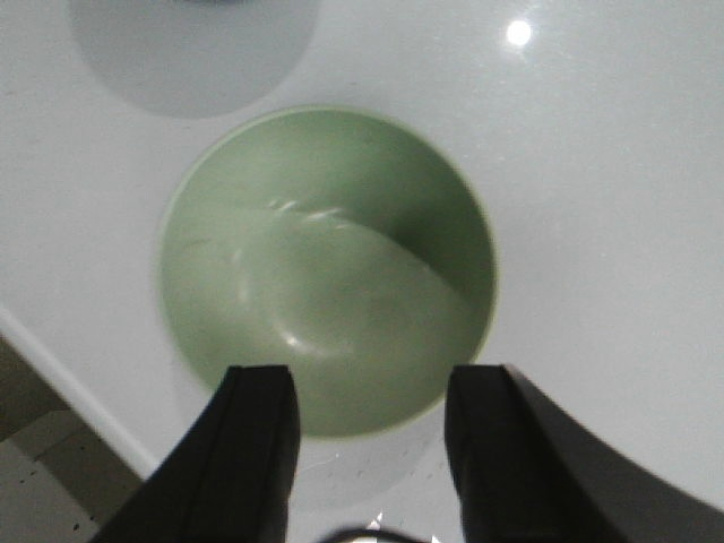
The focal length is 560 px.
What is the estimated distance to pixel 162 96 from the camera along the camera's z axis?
29.3 cm

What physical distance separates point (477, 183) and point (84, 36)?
0.222 meters

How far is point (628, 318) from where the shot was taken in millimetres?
263

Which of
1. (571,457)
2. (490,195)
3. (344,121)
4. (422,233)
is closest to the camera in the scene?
(571,457)

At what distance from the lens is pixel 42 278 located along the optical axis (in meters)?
0.285

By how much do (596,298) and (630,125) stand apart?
87 mm

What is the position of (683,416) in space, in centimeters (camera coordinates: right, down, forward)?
(14.8, 7.2, 25.6)

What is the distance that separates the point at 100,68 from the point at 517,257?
9.35 inches

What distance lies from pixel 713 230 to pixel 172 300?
0.809ft

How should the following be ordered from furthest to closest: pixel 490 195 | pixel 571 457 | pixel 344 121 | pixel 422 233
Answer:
1. pixel 490 195
2. pixel 422 233
3. pixel 344 121
4. pixel 571 457

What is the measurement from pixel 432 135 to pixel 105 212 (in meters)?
0.171

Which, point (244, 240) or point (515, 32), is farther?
point (515, 32)

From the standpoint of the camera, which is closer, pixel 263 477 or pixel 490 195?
pixel 263 477

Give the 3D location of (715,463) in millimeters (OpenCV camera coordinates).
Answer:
(161, 92, 253)

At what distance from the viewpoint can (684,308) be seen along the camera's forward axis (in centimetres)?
26.2

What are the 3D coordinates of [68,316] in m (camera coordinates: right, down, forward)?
(-0.145, 0.029, 0.282)

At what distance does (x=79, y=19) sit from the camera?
30.2 centimetres

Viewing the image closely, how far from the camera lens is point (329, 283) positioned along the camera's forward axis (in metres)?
0.263

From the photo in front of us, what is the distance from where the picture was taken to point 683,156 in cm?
27.1

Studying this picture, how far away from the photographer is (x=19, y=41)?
11.91 inches

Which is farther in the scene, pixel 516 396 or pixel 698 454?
pixel 698 454

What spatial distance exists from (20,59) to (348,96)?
178 mm

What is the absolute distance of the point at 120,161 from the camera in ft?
0.952
